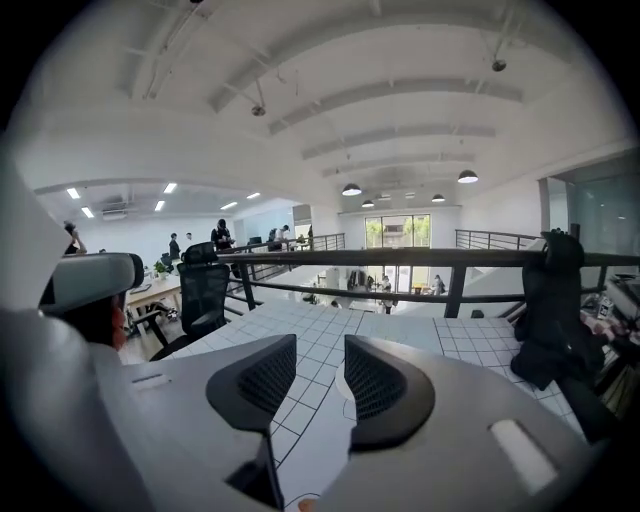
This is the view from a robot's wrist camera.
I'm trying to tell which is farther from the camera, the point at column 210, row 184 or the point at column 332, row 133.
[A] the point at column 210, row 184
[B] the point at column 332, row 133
B
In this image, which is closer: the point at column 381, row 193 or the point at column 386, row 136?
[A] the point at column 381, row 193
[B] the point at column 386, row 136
B
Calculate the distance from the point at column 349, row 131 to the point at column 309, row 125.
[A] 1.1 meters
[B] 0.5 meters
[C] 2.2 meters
A
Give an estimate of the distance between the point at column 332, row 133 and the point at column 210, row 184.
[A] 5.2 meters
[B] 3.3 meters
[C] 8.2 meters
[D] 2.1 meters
B
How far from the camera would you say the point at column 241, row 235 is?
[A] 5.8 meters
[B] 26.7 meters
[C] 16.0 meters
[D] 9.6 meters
A
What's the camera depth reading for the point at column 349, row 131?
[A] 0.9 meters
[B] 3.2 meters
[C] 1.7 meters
B
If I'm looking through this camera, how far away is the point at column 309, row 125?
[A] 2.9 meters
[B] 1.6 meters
A
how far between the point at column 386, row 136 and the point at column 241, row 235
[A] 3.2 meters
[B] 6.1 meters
B
